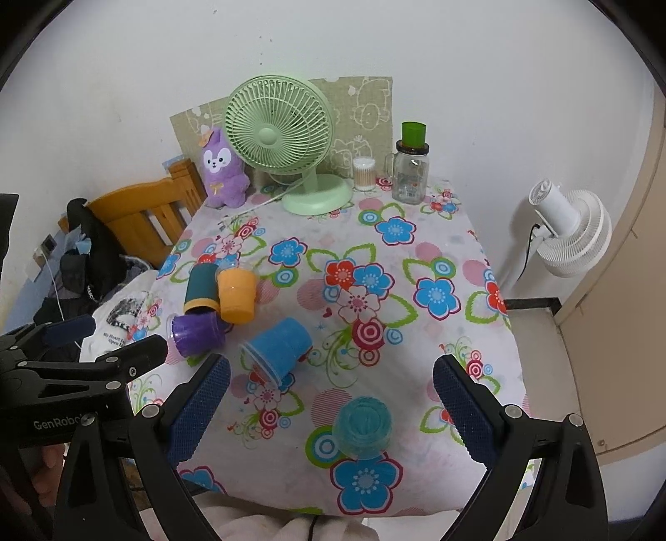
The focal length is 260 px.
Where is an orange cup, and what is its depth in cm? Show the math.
Position in the image: (237, 282)
Edges: (237, 266), (237, 323)
Apparent size = 323 - 266 = 57 px
Physical size ≈ 9.1 cm
Depth = focal length · physical size / apparent size = 260 · 9.1 / 57 = 41.5 cm
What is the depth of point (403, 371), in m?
0.33
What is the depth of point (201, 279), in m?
0.40
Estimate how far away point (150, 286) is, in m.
0.67
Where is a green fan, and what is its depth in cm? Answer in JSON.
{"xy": [278, 119], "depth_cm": 35.9}
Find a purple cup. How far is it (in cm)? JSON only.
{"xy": [195, 333], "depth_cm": 33.4}
